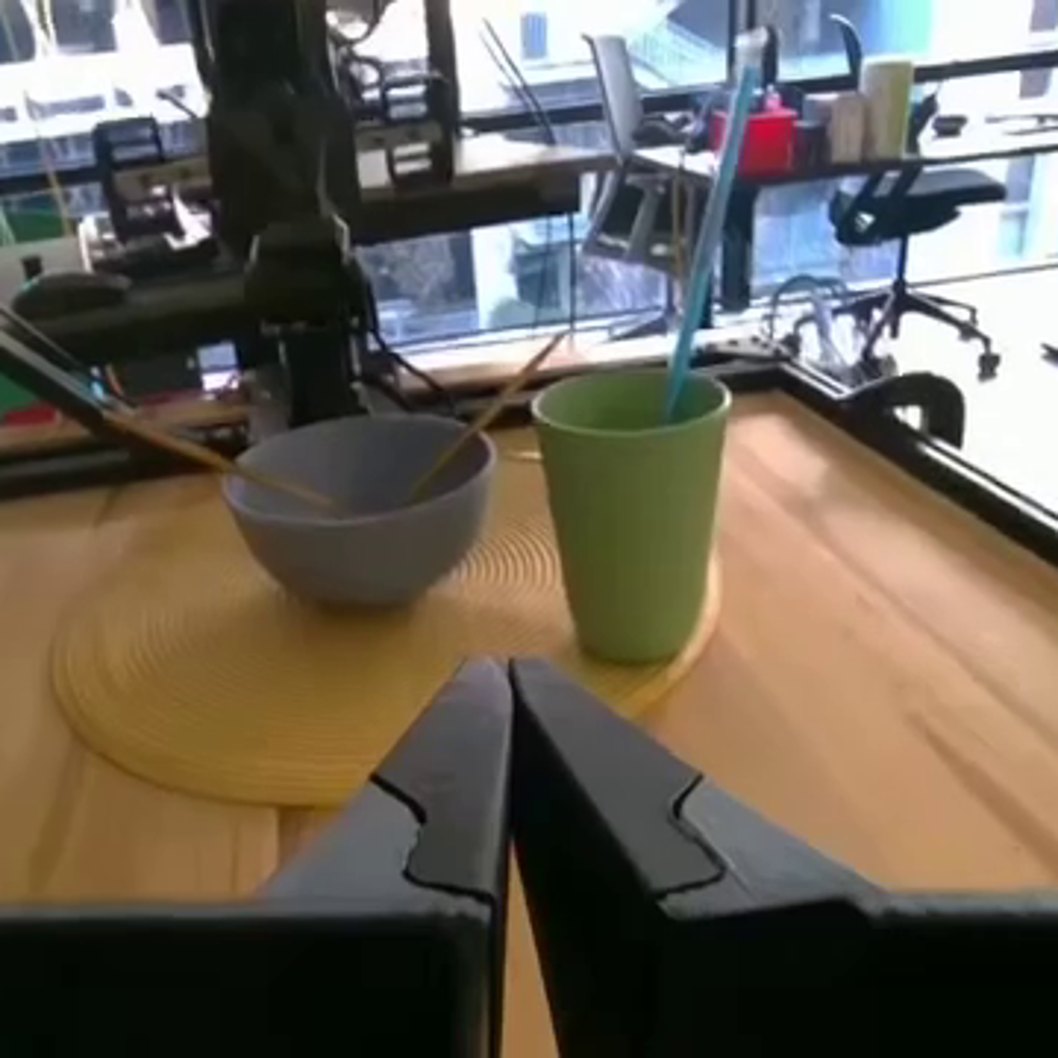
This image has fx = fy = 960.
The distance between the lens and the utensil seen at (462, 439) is 536 millimeters.
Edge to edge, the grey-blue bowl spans 128 millimeters.
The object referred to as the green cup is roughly 135 millimeters long.
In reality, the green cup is 69 millimeters wide.
